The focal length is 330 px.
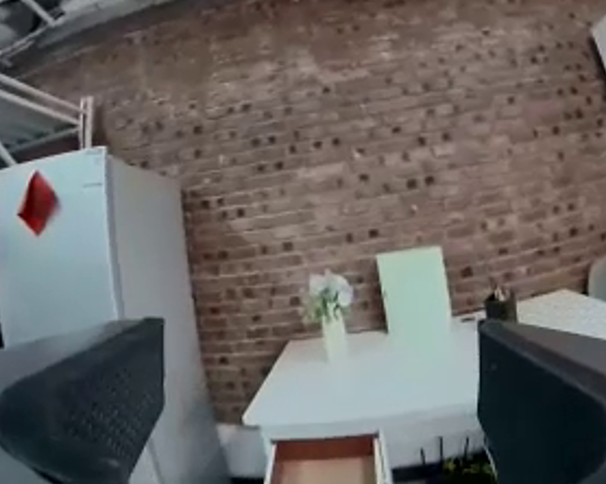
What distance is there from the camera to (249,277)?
56.32 inches

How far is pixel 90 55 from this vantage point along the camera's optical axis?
1450 millimetres

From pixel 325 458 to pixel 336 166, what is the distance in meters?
1.045

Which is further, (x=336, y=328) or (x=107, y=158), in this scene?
(x=336, y=328)

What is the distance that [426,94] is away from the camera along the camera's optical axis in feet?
4.165

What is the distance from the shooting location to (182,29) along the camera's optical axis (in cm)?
137.6

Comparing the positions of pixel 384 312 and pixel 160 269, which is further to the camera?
pixel 384 312

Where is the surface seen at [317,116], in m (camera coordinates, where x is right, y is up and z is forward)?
(0.058, 0.535, 1.335)

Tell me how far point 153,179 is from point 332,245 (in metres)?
0.748

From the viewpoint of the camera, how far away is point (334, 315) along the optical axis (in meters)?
1.061

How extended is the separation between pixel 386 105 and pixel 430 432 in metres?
1.198

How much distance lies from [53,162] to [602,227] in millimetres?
2190

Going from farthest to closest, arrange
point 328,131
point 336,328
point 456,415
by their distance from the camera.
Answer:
1. point 328,131
2. point 336,328
3. point 456,415

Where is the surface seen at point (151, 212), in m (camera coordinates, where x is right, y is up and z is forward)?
(-0.538, 0.089, 1.121)

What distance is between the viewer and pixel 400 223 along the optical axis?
1.334 m

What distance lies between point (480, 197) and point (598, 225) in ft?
2.073

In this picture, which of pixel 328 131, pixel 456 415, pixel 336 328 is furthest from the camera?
pixel 328 131

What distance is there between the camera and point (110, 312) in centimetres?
86.4

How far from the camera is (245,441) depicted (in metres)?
1.483

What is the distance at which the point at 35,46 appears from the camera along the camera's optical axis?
1496 millimetres

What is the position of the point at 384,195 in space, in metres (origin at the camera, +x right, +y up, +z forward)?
(0.340, 0.188, 1.332)

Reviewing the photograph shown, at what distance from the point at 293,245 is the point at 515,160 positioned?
1042 mm
